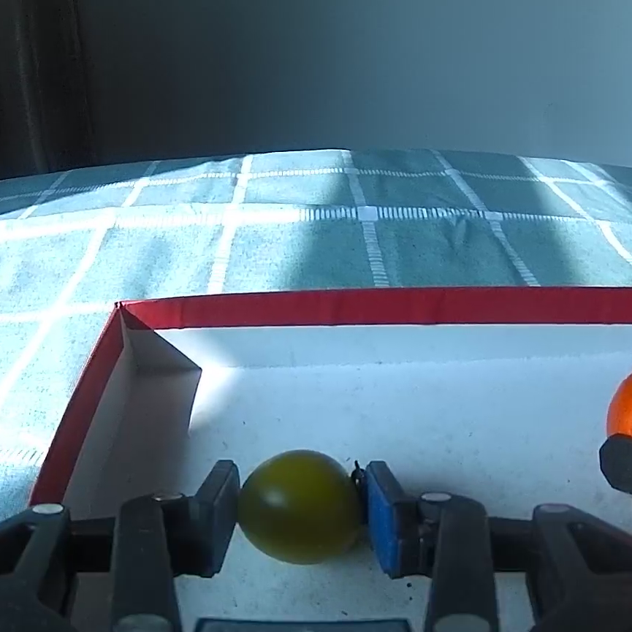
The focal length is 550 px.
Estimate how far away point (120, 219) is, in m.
0.371
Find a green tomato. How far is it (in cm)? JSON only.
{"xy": [300, 511], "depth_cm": 13.5}
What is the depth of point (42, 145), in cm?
100.2
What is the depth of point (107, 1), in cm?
92.8
